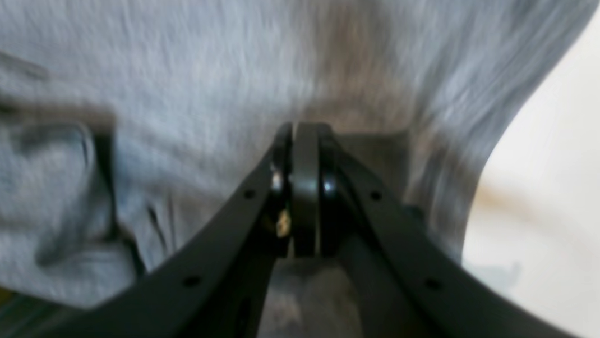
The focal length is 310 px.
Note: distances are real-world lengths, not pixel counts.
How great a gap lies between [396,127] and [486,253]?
0.086m

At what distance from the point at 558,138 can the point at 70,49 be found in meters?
0.223

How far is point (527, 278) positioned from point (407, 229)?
0.131 m

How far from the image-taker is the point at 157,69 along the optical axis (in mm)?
139

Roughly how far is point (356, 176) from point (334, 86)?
0.052 meters

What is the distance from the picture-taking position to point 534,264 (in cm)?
15.0

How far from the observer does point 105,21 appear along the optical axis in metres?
0.137

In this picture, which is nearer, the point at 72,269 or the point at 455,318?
the point at 455,318

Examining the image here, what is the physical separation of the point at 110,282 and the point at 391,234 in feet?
0.544

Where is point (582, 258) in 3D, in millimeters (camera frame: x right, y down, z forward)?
(140, 44, 145)

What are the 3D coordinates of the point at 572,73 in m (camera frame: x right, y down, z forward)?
(0.112, -0.039, 0.121)

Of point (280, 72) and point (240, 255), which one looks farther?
point (280, 72)

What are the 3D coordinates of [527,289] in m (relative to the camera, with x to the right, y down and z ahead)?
(0.120, 0.064, 0.156)

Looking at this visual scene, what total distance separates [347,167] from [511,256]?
0.118m

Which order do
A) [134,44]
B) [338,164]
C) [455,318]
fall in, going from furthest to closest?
[134,44], [338,164], [455,318]

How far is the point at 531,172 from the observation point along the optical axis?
5.38 inches

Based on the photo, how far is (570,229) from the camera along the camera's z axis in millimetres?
142

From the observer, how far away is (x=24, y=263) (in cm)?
16.9

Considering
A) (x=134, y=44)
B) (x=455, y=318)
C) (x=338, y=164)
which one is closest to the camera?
(x=455, y=318)

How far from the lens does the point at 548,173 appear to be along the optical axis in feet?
0.445

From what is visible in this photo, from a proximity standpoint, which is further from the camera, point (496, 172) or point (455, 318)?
point (496, 172)

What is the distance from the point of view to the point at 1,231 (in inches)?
6.69

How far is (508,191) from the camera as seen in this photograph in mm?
141
